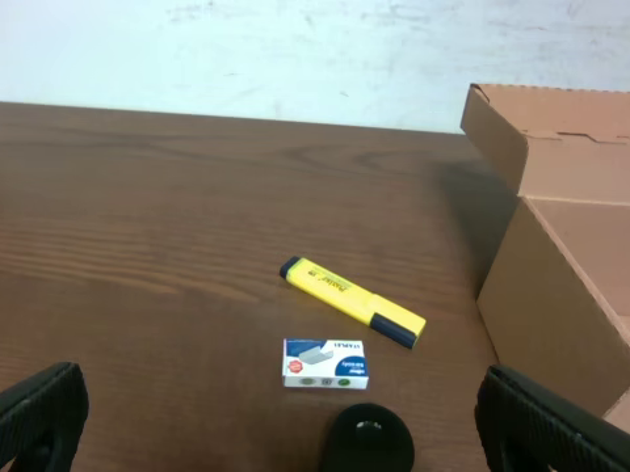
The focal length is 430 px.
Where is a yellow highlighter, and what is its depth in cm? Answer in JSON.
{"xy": [370, 308], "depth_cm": 30.9}
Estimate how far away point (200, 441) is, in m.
0.242
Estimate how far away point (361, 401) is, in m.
0.266
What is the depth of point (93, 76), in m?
0.600
